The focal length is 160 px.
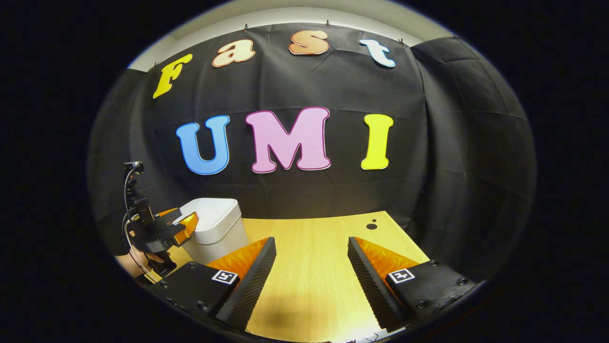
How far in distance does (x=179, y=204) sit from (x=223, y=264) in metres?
0.920

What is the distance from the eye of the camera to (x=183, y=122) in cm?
54.9

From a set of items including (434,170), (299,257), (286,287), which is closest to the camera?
(286,287)

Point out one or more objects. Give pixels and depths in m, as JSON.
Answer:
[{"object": "wooden desktop", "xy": [314, 248], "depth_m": 0.556}, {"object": "white bin", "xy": [216, 233], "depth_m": 0.302}]

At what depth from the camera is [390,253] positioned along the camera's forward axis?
91mm

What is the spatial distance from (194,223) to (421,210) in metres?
1.173

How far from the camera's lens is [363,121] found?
636mm

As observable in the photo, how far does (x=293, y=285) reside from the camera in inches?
13.95

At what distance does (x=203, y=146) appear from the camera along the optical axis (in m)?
0.610

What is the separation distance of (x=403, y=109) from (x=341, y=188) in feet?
1.968

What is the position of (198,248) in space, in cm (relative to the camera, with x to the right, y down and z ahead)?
(-29.3, 23.6, 28.8)

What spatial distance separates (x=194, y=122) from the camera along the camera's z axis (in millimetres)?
561

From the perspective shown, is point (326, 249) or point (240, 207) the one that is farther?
point (240, 207)

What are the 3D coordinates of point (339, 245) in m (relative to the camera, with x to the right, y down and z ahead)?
(0.150, 0.356, 0.563)

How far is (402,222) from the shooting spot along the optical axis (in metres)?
0.883

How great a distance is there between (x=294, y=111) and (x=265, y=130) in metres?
0.150

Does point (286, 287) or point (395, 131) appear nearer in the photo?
point (286, 287)

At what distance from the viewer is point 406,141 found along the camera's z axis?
0.683m
